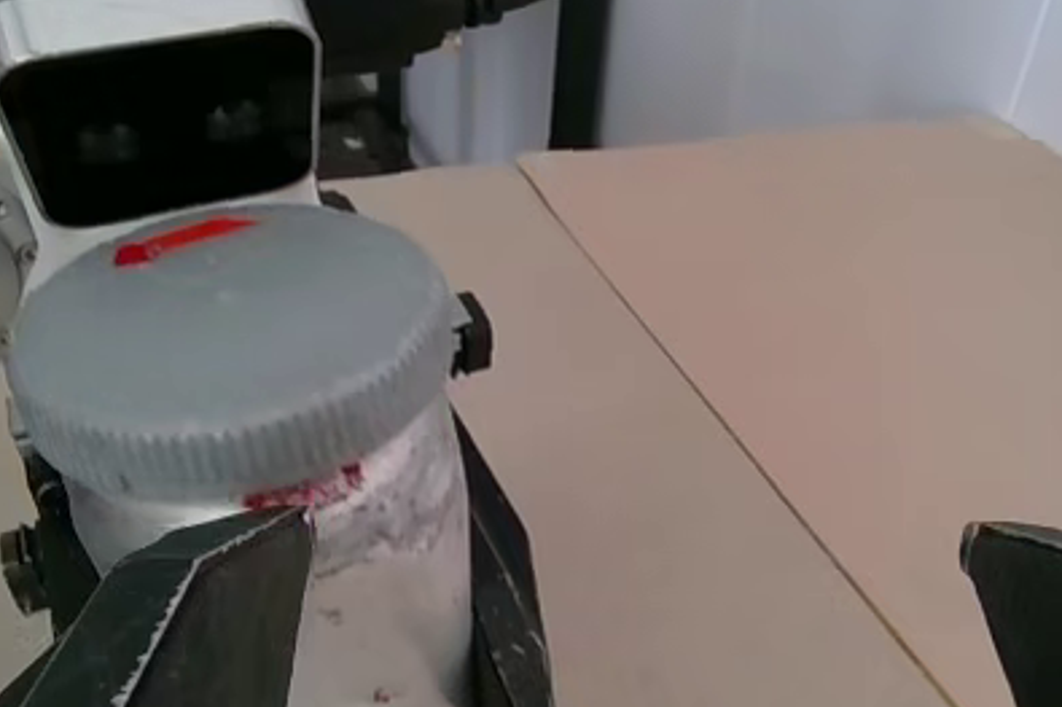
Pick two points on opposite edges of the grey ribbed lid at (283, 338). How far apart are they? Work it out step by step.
True size ≈ 4.7 cm
Edge pixels: (18, 404), (449, 297)
Size in pixels = √((449 − 18)² + (404 − 297)²) = 444 px
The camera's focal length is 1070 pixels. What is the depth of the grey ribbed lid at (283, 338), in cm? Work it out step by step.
Depth = focal length × true size / size in pixels = 1070 × 4.7 / 444 = 11.3 cm
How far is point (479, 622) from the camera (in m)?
0.153
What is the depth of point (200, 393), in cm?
10.6
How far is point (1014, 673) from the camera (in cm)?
9.5
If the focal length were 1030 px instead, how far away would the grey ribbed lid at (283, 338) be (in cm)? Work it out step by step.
Depth = focal length × true size / size in pixels = 1030 × 4.7 / 444 = 10.9 cm
